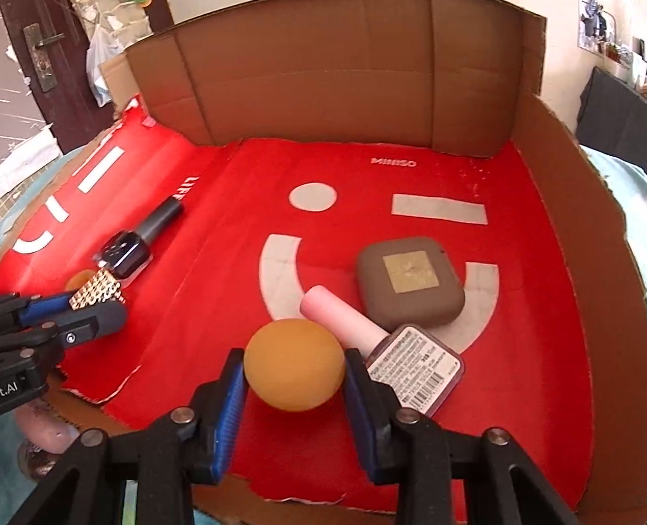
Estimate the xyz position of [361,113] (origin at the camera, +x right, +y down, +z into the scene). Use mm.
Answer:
(34, -122, 235)

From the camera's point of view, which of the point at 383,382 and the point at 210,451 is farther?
the point at 383,382

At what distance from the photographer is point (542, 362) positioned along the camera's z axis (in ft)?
0.369

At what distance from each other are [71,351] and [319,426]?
0.503 feet

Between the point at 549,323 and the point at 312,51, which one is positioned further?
the point at 312,51

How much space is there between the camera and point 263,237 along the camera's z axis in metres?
0.192

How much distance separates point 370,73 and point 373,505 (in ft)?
0.859

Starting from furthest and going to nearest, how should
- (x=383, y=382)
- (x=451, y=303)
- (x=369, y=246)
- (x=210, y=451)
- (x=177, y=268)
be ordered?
(x=177, y=268) → (x=369, y=246) → (x=451, y=303) → (x=383, y=382) → (x=210, y=451)

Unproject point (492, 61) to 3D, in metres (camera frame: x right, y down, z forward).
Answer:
(0.126, -0.146, 0.167)

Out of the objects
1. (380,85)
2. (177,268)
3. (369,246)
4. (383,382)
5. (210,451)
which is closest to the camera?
(210,451)

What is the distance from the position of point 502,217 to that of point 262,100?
21.3cm

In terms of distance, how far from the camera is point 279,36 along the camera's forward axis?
0.195 meters

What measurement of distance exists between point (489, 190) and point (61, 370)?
0.303 m

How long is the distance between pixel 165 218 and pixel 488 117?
257 mm

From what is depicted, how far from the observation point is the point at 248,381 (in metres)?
0.103

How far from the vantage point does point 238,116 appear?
261 mm

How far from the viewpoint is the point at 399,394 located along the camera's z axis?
10.2 centimetres

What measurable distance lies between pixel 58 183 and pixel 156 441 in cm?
24.6

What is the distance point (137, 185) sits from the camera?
0.241 meters

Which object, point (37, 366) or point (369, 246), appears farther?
point (369, 246)

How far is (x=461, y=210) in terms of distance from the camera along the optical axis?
19.6 centimetres

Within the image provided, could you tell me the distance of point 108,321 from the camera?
0.135m

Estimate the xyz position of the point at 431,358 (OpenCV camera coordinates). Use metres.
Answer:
(0.041, 0.035, 0.108)
